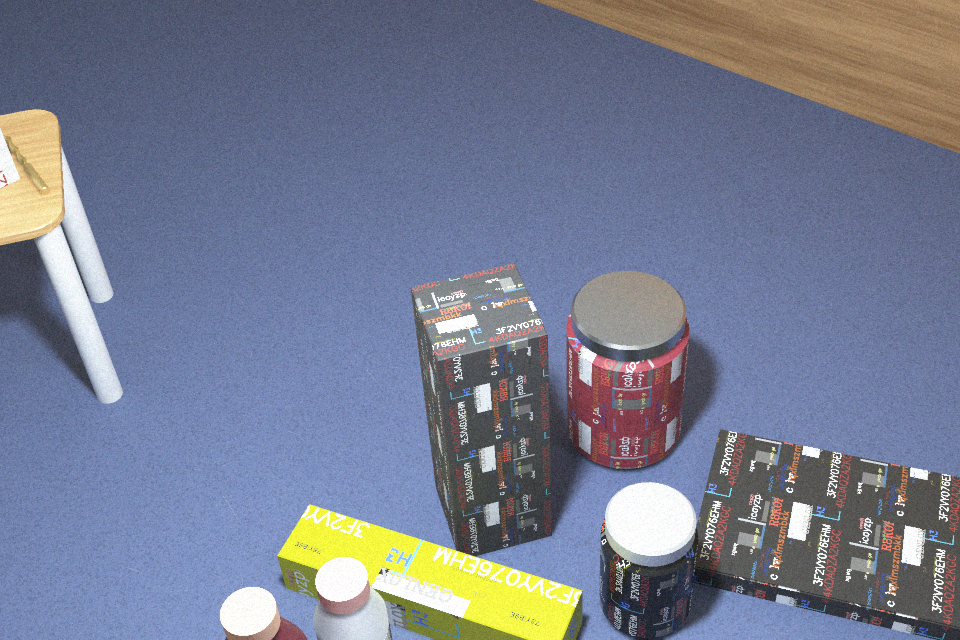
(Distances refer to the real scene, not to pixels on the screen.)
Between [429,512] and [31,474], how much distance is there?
0.308 m

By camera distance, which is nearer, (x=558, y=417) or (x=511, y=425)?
(x=511, y=425)

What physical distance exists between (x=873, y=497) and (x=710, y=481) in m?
0.112

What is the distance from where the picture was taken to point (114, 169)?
1211mm

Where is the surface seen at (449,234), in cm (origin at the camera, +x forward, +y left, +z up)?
(111.3, 2.7, 7.7)

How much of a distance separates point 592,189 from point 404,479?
37.0 centimetres

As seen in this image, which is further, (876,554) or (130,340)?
(130,340)

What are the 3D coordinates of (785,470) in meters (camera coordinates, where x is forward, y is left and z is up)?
(0.879, -0.217, -0.107)

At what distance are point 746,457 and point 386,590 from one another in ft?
0.913

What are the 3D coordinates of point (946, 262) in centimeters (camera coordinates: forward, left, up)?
(105.2, -39.6, 4.9)

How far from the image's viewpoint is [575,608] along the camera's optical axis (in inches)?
30.89

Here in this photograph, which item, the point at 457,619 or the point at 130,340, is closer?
the point at 457,619

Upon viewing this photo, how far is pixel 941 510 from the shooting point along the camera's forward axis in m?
0.848

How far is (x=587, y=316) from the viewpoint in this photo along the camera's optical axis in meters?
0.844

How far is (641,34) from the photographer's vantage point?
4.345ft

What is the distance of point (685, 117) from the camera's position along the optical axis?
4.008 feet

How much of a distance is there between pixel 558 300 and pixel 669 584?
337 mm

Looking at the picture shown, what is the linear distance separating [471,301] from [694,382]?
282mm

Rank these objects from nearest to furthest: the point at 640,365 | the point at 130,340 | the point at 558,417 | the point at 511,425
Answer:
the point at 511,425 < the point at 640,365 < the point at 558,417 < the point at 130,340

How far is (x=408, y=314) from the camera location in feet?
3.416

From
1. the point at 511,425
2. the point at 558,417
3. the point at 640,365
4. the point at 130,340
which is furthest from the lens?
the point at 130,340

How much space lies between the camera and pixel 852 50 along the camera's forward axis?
1.168 metres

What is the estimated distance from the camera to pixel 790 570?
82.0 centimetres
